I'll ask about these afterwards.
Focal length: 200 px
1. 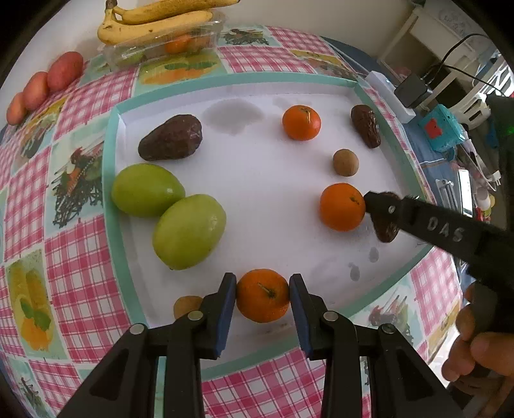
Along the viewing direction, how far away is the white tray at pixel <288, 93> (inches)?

roughly 7.7 in

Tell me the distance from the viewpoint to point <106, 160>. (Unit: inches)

roughly 4.4 in

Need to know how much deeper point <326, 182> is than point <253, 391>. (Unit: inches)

roughly 2.2 in

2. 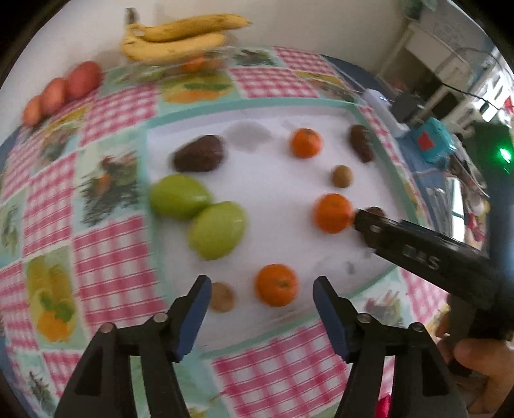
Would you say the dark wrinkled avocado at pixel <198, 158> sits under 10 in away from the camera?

yes

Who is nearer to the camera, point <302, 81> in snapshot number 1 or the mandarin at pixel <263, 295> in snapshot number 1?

the mandarin at pixel <263, 295> in snapshot number 1

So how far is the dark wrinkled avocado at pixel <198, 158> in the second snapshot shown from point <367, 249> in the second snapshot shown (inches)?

roughly 8.1 in

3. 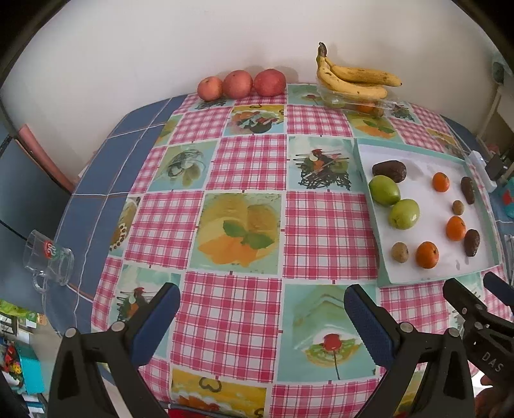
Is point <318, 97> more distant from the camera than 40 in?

no

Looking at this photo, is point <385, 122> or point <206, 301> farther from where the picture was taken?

point <385, 122>

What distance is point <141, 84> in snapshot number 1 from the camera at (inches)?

roughly 6.3 in

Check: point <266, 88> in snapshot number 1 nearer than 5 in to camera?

no

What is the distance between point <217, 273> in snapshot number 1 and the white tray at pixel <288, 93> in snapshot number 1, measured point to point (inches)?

roughly 8.3 in

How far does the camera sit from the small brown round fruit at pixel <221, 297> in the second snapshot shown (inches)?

roughly 5.6 in

